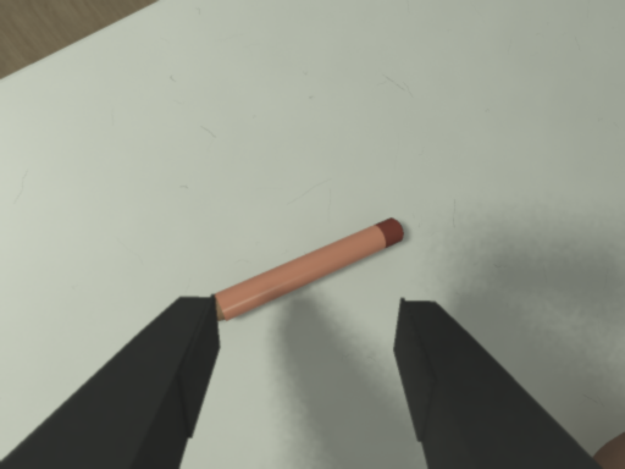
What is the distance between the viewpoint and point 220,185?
140 millimetres

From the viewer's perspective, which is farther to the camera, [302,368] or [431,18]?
[431,18]

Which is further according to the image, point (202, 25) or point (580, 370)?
point (580, 370)

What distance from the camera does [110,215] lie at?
0.129 m

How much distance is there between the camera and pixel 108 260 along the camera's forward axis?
12.8 centimetres

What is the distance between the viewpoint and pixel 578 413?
0.191 m

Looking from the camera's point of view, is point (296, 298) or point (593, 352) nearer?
point (296, 298)

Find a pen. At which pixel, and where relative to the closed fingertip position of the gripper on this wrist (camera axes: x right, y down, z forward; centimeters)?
(307, 269), offset (-0.1, -1.0, 4.0)

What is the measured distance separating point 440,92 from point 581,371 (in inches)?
6.02

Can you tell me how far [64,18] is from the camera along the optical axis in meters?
0.961

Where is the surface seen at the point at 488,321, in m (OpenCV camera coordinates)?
(0.080, 0.039, 0.176)

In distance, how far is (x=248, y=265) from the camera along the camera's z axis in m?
0.143

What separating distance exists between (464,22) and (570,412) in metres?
0.192

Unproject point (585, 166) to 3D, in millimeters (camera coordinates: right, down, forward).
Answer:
(139, -34, 199)

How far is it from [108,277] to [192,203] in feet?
0.120

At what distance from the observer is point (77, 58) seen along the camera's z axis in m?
0.127

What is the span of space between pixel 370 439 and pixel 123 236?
12.1cm

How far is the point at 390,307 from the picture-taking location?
0.527ft
